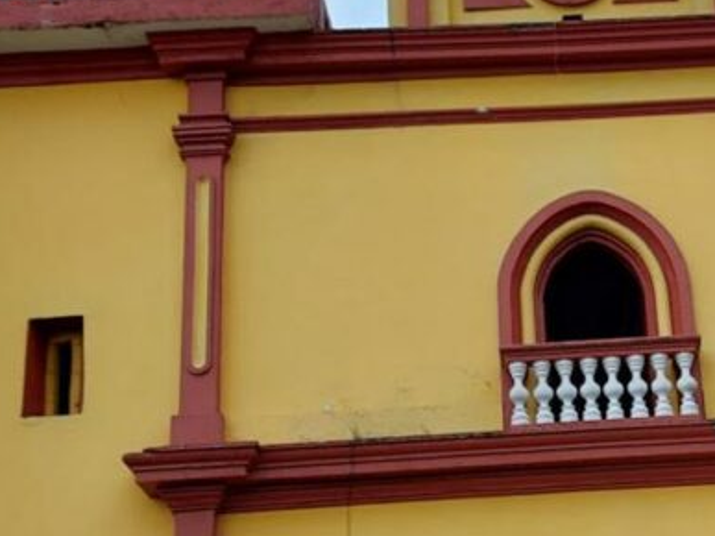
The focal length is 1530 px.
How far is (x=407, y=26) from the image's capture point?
10.8 metres

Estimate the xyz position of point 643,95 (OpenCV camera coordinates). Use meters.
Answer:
(1.97, -1.19, 10.40)

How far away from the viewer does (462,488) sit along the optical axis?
9.43m

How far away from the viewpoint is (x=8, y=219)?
34.4ft

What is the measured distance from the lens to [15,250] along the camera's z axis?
10.4m

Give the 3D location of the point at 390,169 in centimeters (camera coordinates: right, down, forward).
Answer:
(23, -67, 1040)

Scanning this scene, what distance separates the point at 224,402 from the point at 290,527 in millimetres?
930

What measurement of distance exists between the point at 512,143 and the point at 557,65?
64cm

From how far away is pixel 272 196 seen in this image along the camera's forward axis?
10399 mm

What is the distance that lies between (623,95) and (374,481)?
10.5 feet

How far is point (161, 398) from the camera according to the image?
9882 mm

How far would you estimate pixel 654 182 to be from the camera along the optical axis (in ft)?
33.3

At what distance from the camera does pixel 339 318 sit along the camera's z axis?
32.9ft

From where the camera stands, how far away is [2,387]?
10055mm

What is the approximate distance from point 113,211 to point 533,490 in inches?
133

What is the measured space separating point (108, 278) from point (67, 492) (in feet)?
4.74

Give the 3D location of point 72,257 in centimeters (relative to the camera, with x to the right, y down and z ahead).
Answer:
(-185, -6, 1035)

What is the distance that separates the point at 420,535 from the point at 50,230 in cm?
321
